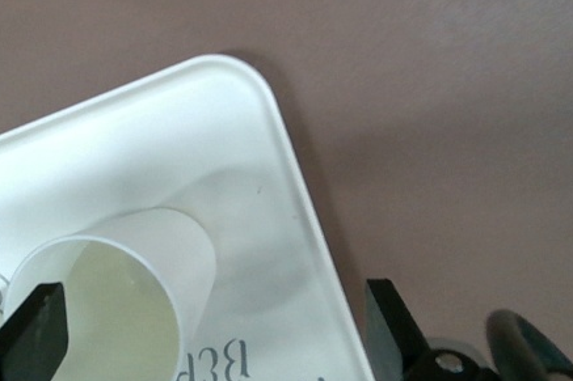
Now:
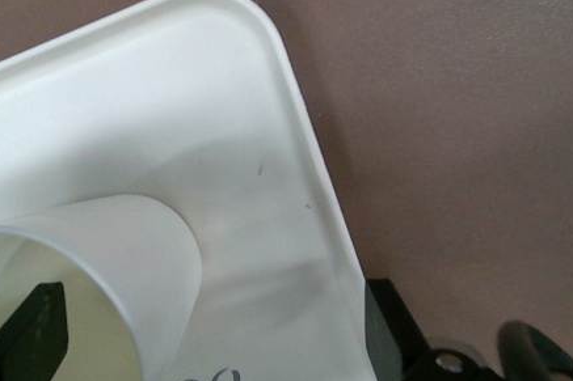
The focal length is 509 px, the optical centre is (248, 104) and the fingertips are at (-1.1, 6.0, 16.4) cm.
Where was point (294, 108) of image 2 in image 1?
[283, 145]
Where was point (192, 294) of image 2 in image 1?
[209, 283]
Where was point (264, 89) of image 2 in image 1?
[260, 131]
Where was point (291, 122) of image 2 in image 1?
[281, 155]
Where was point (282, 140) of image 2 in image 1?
[275, 168]
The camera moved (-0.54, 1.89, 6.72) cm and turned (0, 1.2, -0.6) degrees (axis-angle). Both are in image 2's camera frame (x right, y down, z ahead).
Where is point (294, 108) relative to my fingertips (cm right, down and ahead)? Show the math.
Same point in image 1: (283, 145)
Lens distortion: small
With the camera's turn undone = (283, 145) rotated by (0, -1.2, 0.6) degrees = (272, 145)
Disparity in y = 145 - 108 = 37 px
Pixels from centre = 145 - 104 = 41 px
Depth = (focal length × move down - pixels from centre × move ahead) / disparity = (509 × 1.89 - 41 × 6.72) / 37 = (962.01 - 275.52) / 37 = 686.49 / 37 = 18.6 cm
Right of the camera = (x - centre x) × depth / focal length = (294 - 248) × 18.6 / 509 = 1.7 cm
Down from the camera = (y - centre y) × depth / focal length = (108 - 104) × 18.6 / 509 = 0.1 cm
Offset = (right, down, depth) - fingertips = (1.7, 0.1, 18.6) - (-1.1, 6.0, 16.4) = (2.8, -5.9, 2.2) cm
Between the fingers? no
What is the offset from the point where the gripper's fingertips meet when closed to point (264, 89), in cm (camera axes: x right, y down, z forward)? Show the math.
Same point in image 1: (260, 131)
Lens distortion: small
With the camera's turn undone = (260, 131) rotated by (0, -1.2, 0.6) degrees = (249, 131)
Disparity in y = 131 - 89 = 42 px
Pixels from centre = 131 - 104 = 27 px
Depth = (focal length × move down - pixels from centre × move ahead) / disparity = (509 × 1.89 - 27 × 6.72) / 42 = (962.01 - 181.44) / 42 = 780.57 / 42 = 18.6 cm
Right of the camera = (x - centre x) × depth / focal length = (264 - 248) × 18.6 / 509 = 0.6 cm
Down from the camera = (y - centre y) × depth / focal length = (89 - 104) × 18.6 / 509 = -0.5 cm
Offset = (right, down, depth) - fingertips = (0.6, -0.5, 18.6) - (-1.1, 6.0, 16.4) = (1.7, -6.5, 2.2) cm
Between the fingers? no
